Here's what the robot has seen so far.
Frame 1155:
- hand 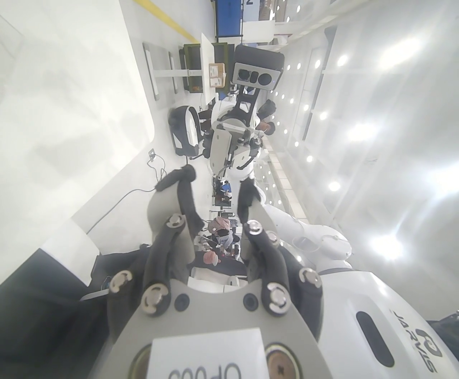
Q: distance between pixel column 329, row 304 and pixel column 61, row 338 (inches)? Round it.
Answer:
28
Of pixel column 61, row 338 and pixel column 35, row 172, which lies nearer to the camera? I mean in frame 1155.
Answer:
pixel column 35, row 172
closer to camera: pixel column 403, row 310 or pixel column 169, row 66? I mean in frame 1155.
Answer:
pixel column 403, row 310
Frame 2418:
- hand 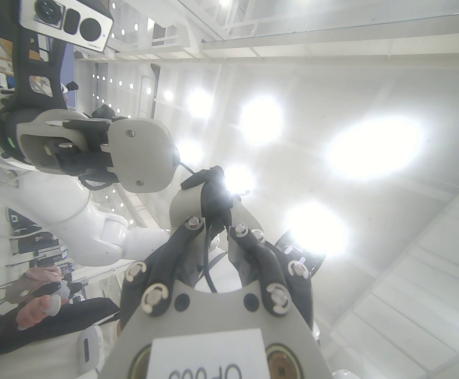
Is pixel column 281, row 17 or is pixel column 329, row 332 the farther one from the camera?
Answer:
pixel column 329, row 332
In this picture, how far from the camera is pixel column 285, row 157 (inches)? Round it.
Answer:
157
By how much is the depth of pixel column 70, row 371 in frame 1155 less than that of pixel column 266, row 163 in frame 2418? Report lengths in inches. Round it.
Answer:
151
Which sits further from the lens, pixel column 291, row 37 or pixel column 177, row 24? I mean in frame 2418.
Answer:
pixel column 177, row 24
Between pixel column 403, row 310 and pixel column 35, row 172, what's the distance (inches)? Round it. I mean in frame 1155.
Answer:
26
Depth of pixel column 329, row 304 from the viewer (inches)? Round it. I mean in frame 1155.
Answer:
12
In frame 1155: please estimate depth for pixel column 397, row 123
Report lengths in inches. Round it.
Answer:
126
